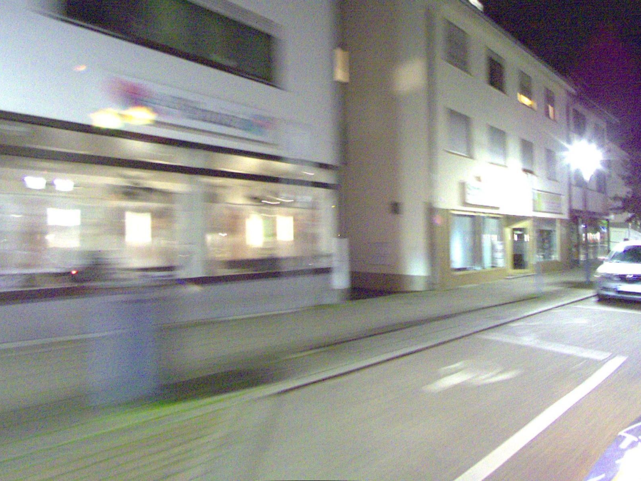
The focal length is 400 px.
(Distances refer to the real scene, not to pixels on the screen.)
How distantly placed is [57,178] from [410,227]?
9.53m

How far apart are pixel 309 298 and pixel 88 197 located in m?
7.21

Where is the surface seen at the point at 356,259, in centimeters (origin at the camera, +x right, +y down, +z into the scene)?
(128, 65, 1402)

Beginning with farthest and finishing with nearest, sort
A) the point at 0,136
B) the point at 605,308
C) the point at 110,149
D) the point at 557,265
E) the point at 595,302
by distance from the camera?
the point at 557,265, the point at 595,302, the point at 605,308, the point at 110,149, the point at 0,136

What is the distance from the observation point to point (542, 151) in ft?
59.2

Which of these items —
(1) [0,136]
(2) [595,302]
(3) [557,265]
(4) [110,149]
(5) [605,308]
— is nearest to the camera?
(1) [0,136]

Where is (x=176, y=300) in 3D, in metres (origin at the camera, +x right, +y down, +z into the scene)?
(-2.46, 0.99, 6.75)

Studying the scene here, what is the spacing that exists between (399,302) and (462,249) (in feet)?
17.8

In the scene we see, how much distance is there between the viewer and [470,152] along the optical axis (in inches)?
547

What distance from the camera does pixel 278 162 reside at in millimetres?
8666

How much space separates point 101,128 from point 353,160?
30.5 feet

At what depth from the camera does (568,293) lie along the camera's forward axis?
35.6 feet

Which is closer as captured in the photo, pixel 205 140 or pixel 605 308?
pixel 205 140

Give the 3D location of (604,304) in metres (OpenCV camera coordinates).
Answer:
(6.54, 1.43, 9.31)

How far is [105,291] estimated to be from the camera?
600cm

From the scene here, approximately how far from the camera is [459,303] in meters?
9.06

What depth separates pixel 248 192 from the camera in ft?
39.4

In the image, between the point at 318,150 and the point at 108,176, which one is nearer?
the point at 318,150

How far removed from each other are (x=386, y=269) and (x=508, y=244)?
728cm

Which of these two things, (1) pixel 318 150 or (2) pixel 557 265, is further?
(2) pixel 557 265

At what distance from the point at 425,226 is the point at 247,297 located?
21.0 ft

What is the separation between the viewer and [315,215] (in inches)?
379

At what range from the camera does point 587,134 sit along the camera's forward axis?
22657mm
